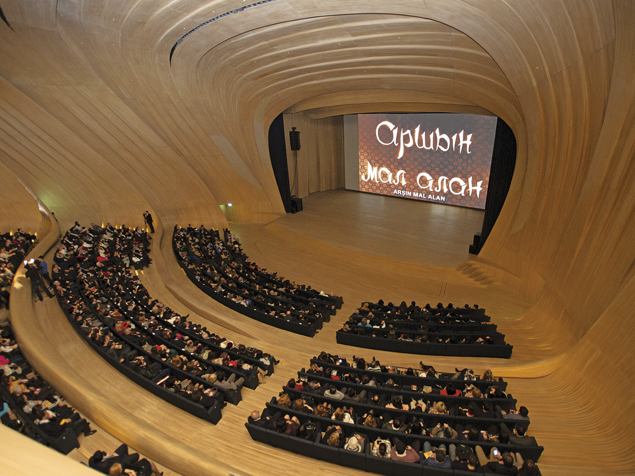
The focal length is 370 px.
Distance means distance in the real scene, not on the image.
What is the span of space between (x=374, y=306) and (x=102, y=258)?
24.0 feet

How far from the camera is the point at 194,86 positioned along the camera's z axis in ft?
40.5

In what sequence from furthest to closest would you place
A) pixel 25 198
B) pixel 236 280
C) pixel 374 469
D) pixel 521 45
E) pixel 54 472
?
pixel 25 198, pixel 236 280, pixel 521 45, pixel 374 469, pixel 54 472

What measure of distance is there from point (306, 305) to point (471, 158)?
1029 centimetres

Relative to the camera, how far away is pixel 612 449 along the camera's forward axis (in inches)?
185

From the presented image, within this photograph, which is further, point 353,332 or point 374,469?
point 353,332

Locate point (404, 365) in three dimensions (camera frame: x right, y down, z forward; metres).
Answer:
(1.59, 2.33, 6.83)

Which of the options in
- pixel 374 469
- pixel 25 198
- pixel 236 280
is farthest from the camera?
pixel 25 198

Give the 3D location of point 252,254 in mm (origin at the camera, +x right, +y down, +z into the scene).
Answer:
(-2348, 610, 13221)

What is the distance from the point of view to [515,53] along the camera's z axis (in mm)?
7336

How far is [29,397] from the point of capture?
4.86 meters

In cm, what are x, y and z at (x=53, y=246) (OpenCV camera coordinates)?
(-781, 27, 1051)

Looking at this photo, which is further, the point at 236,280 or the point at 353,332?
the point at 236,280

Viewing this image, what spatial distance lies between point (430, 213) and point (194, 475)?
45.5ft

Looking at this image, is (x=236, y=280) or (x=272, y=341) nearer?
(x=272, y=341)

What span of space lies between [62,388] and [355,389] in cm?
440

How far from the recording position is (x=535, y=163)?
30.8ft

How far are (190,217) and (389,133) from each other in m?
9.94

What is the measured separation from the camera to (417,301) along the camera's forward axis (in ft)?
32.8

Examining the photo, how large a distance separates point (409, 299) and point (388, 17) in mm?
6834

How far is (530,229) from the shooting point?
369 inches

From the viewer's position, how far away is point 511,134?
1136 centimetres

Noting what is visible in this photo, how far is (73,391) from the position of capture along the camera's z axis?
5.11m
